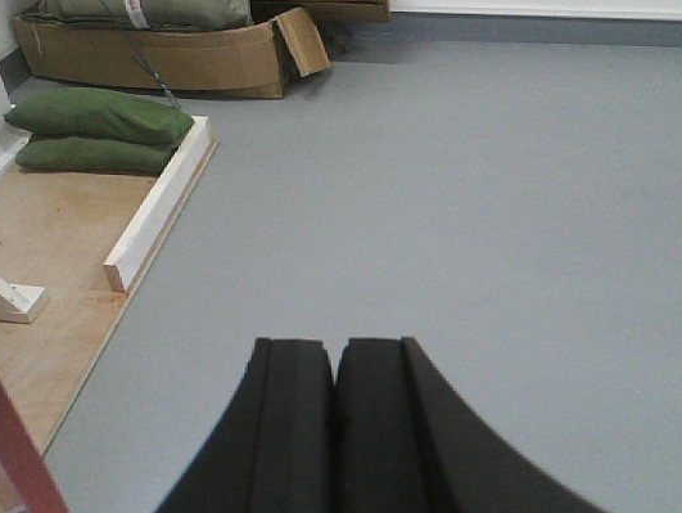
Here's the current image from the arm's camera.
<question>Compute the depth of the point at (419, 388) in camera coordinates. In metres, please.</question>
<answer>0.121 m</answer>
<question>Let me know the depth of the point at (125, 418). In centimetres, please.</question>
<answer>118.9 cm</answer>
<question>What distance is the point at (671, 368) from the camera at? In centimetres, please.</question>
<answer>126.2 cm</answer>
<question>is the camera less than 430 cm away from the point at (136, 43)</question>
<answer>Yes</answer>
